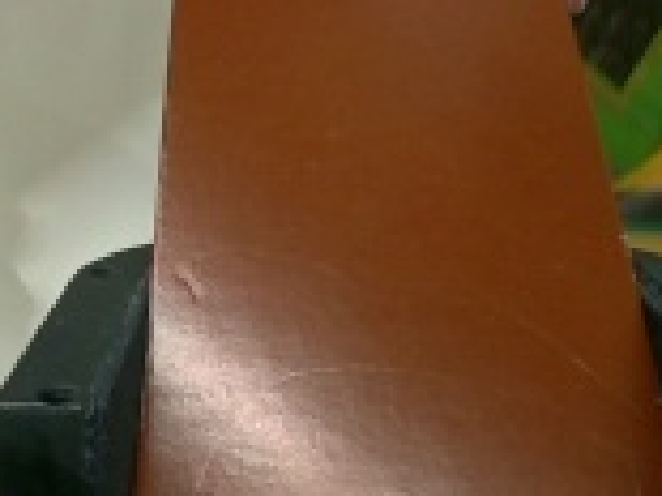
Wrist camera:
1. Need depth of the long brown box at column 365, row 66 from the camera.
0.109 m
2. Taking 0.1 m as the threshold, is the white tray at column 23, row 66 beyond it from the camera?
yes
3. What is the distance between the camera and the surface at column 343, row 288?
0.090 m
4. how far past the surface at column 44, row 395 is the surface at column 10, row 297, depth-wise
0.134 m
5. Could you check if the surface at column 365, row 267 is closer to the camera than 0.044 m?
no
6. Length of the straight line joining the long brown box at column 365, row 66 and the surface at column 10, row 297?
0.126 m
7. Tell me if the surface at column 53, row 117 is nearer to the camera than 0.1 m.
no
